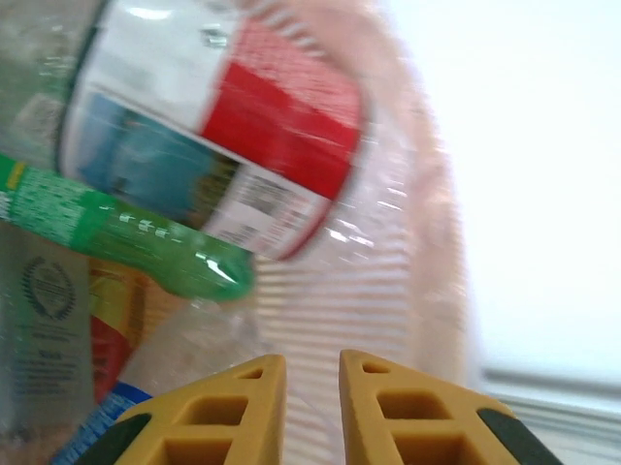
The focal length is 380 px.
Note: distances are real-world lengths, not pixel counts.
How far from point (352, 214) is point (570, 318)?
62.8cm

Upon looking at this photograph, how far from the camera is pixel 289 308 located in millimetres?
158

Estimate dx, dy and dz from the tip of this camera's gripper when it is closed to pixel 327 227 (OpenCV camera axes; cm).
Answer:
(0.5, -3.5, 1.7)

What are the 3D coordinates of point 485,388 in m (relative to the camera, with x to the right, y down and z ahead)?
(0.410, 0.365, 0.859)

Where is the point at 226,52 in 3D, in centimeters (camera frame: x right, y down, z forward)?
(-1.8, -4.0, 8.5)

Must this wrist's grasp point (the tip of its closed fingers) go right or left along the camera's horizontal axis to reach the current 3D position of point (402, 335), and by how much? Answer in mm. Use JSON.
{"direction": "right", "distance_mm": 34}

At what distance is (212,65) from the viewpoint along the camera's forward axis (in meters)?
0.08

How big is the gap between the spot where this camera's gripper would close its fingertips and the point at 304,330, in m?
0.06

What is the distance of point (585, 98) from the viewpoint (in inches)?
12.01

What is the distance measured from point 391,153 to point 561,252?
458mm

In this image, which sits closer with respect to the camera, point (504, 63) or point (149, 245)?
point (149, 245)

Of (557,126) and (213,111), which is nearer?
(213,111)

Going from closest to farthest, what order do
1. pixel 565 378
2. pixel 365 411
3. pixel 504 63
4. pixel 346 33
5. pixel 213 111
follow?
pixel 365 411 → pixel 213 111 → pixel 346 33 → pixel 504 63 → pixel 565 378

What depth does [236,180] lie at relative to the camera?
0.09 m

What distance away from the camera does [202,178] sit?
3.57 inches

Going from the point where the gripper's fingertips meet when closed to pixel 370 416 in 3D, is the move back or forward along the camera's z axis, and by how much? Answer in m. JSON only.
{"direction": "back", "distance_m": 0.031}

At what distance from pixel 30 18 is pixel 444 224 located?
12.9cm

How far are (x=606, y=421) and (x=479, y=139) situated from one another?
690 millimetres

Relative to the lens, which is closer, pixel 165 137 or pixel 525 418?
pixel 165 137

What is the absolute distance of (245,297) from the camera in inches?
6.39

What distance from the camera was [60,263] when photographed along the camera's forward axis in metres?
0.17

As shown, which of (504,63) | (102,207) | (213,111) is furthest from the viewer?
(504,63)

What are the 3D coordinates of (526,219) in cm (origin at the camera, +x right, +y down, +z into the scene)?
(25.6, -1.2, 43.7)

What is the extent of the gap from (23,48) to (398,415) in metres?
0.11

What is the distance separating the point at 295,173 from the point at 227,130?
0.064ft

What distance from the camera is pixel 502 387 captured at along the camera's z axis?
0.84m

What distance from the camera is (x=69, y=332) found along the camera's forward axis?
0.17m
